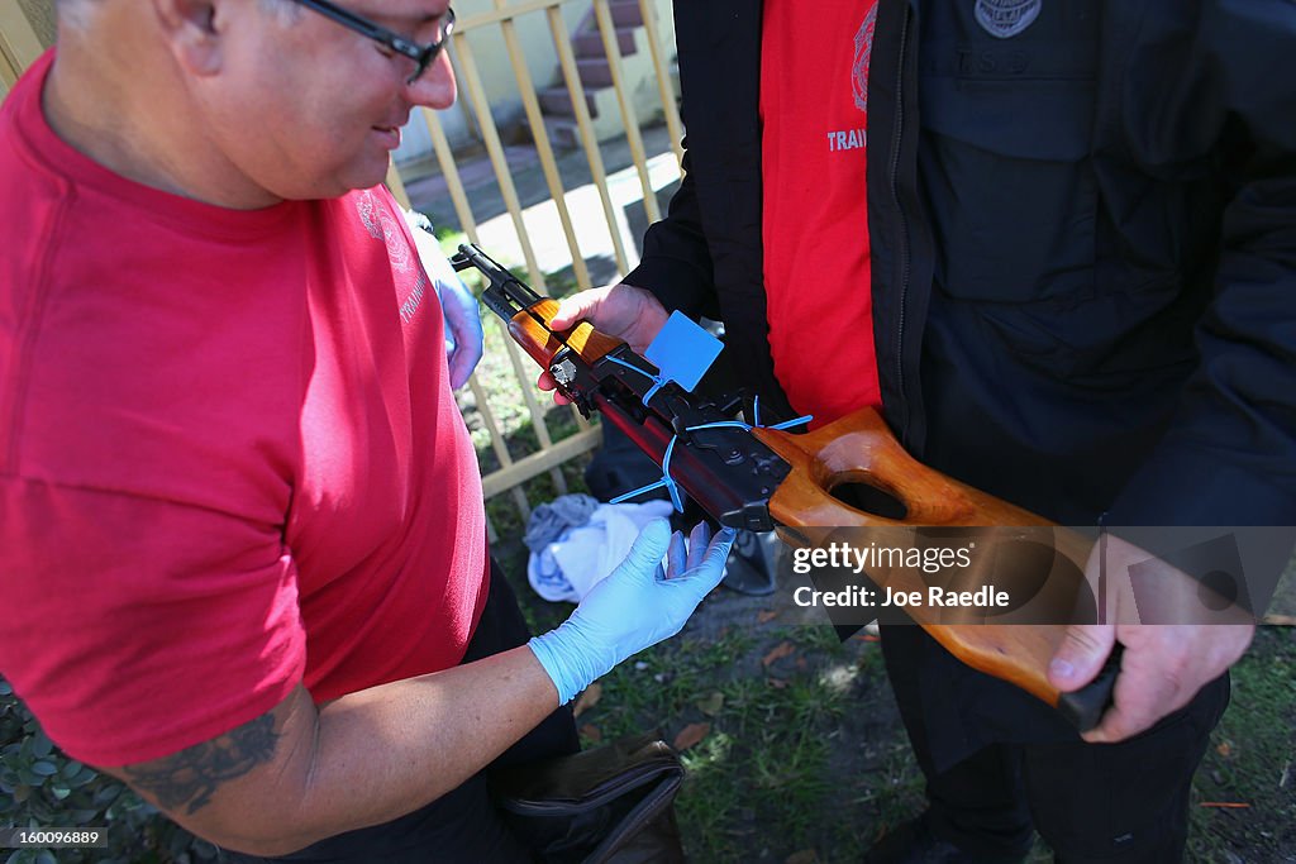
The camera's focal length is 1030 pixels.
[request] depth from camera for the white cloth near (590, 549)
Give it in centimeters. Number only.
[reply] 184.5
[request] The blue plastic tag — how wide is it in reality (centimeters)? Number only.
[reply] 6.4
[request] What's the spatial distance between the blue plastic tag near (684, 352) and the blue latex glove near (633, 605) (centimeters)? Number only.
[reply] 25.3
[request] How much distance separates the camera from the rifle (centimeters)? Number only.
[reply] 86.2
